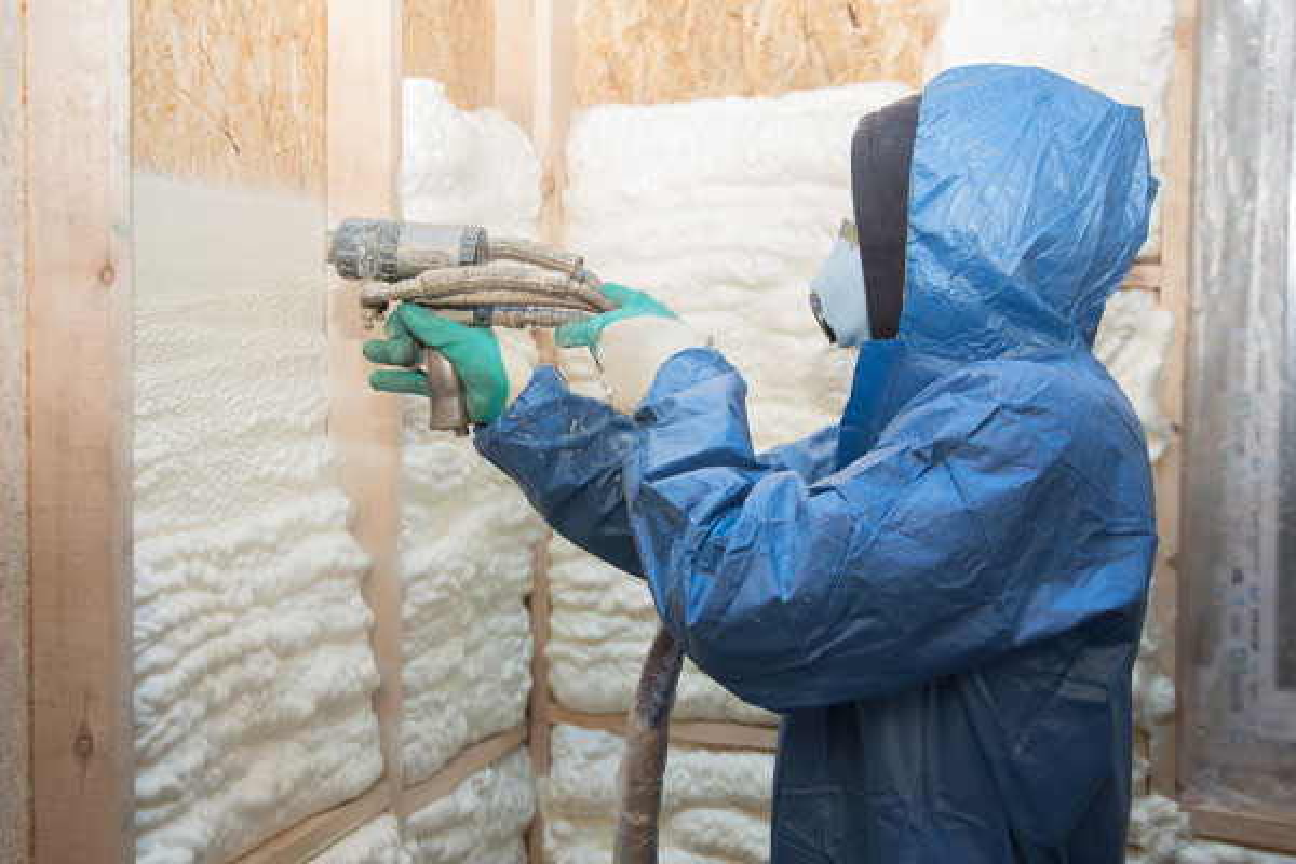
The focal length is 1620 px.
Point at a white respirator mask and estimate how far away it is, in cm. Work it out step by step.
Location: (841, 292)
Opposite edges: (841, 346), (843, 221)
Span in the image = sqrt((843 - 841)^2 + (346 - 221)^2) = 125 px
Actual span: about 12.9 cm
Distance = focal length * actual span / span in the image = 1620 * 12.9 / 125 = 167.2 cm
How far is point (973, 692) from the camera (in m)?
1.51
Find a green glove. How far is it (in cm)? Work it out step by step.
Location: (459, 348)
Opposite edges: (366, 342), (523, 385)
Span in the image = sqrt((523 - 366)^2 + (385 - 342)^2) = 163 px
Actual span: about 17.1 cm
Distance = focal length * actual span / span in the image = 1620 * 17.1 / 163 = 170.0 cm
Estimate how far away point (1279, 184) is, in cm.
222.9
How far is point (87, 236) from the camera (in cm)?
151.7
